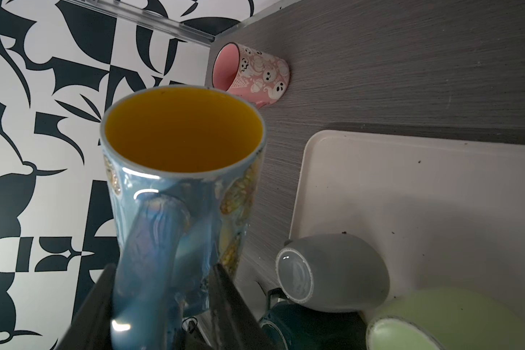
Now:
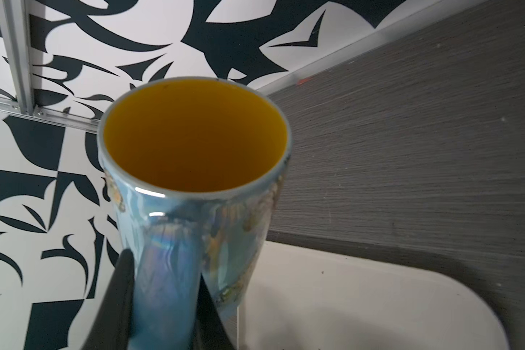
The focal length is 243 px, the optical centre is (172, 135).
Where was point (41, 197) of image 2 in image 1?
[96, 88]
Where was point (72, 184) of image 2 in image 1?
[123, 79]
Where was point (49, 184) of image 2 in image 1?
[103, 76]
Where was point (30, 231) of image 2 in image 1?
[88, 119]
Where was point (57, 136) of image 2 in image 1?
[108, 27]
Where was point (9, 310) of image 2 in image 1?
[74, 182]
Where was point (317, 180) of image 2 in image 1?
[441, 60]
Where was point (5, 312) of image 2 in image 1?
[71, 184]
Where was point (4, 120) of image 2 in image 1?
[57, 4]
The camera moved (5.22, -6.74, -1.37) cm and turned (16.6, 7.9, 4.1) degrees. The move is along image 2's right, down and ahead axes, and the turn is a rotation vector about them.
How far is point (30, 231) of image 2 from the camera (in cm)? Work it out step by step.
In image 1: (88, 119)
Lens distortion: small, but non-square pixels can throw off triangulation
Depth by eye ≈ 65.9 cm
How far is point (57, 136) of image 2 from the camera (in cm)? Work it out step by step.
In image 1: (108, 27)
Lens distortion: small, but non-square pixels can throw off triangulation
Depth by eye ≈ 72.9 cm
